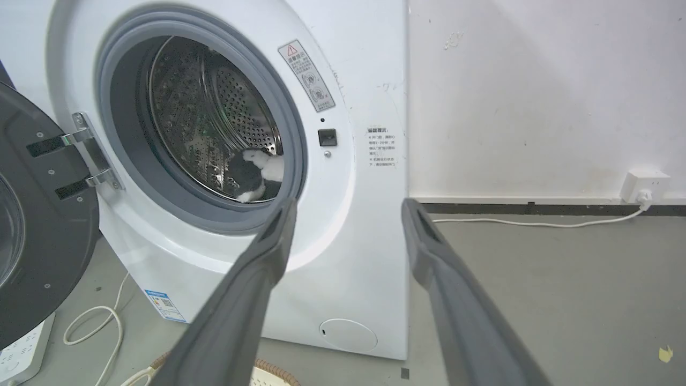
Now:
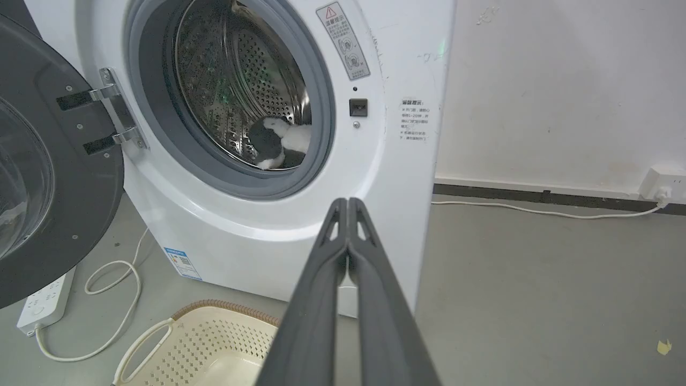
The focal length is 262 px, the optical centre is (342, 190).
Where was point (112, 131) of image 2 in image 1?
[86, 174]
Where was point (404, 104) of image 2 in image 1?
[370, 132]
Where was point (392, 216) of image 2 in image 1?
[372, 243]
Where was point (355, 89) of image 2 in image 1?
[322, 120]
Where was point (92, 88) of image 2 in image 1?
[64, 132]
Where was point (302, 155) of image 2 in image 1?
[280, 186]
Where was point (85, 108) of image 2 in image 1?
[57, 153]
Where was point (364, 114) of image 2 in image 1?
[334, 144]
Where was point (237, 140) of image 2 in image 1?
[218, 174]
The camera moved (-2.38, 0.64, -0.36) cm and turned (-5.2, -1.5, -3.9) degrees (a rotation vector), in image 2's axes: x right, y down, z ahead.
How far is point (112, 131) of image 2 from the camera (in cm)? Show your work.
Match in image 1: (86, 174)
Lens distortion: too large to triangulate
Depth by eye ≈ 42.4 cm
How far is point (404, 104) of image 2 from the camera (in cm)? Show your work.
Match in image 1: (370, 132)
Lens distortion: small
Without the rotation = (370, 132) rotated by (5.2, 1.5, 3.9) degrees = (383, 109)
Disparity in x = 383 - 404 = -21 px
Pixels from centre = 383 - 342 = 41 px
Depth = (focal length * move right - pixels from centre * move ahead) / disparity = (262 * (-2.38) - 41 * (-0.36)) / (-21) = (-623.56 - (-14.76)) / (-21) = -608.8 / (-21) = 29.0 cm
